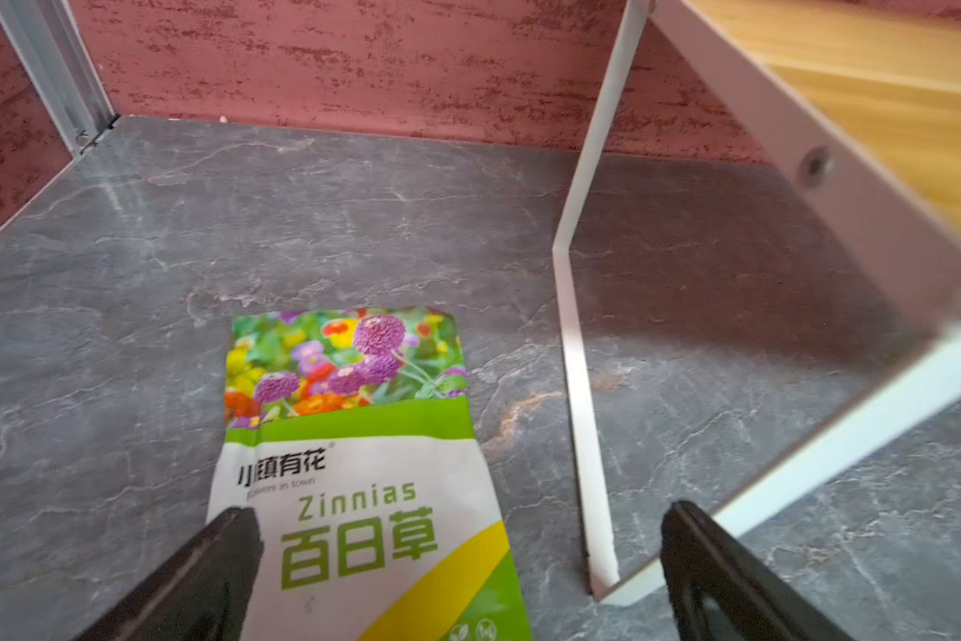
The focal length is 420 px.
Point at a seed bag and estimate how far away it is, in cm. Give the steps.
Location: (352, 459)
Edges: (211, 494), (492, 484)
Size in the image = √((492 - 211)² + (494 - 484)²) = 281 px
Real size ≈ 11.5 cm
Distance = focal length × real size / size in the image = 420 × 11.5 / 281 = 17.2 cm
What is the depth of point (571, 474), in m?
0.20
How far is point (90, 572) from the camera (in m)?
0.15
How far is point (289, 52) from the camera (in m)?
0.38
